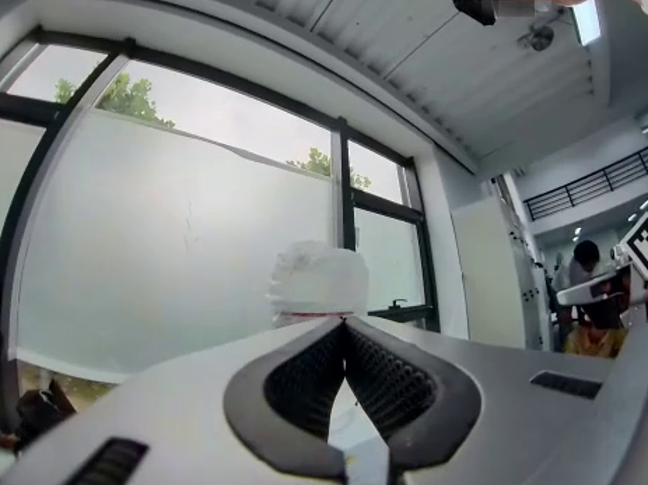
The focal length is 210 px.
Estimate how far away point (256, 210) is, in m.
1.08
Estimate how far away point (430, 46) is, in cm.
132.1
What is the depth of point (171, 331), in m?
0.67
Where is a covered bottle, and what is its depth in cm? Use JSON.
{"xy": [315, 284], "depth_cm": 45.8}
